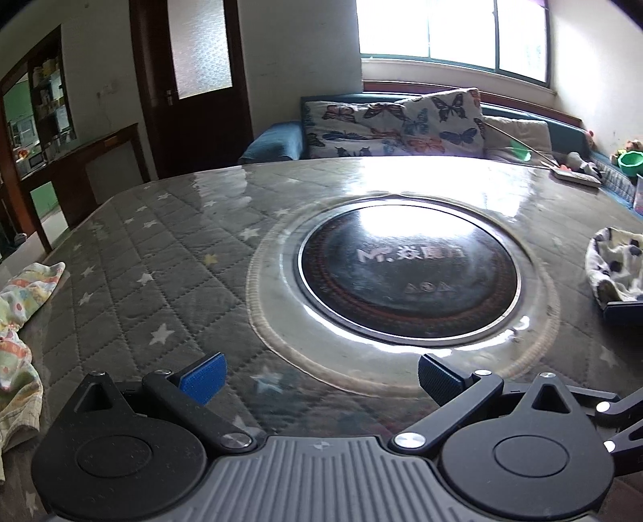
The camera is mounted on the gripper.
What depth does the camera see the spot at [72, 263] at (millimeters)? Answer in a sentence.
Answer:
The spot at [72, 263] has a depth from the camera of 339 millimeters.
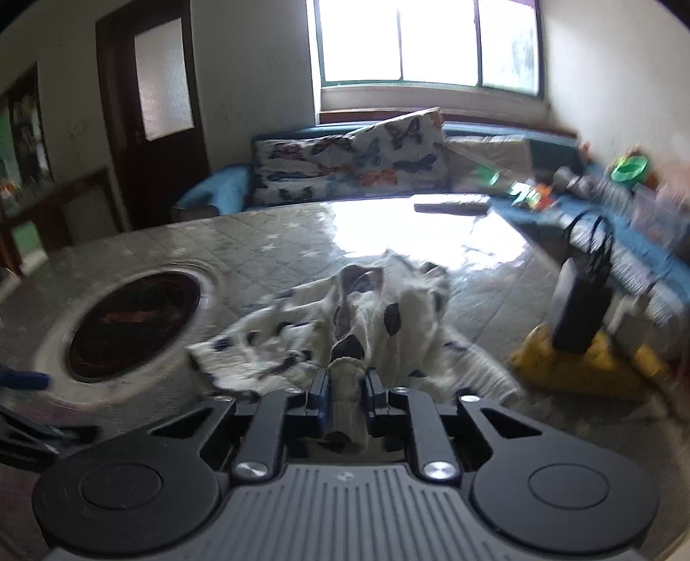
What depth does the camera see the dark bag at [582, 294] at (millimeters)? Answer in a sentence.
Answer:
The dark bag at [582, 294] has a depth from the camera of 200 millimeters.
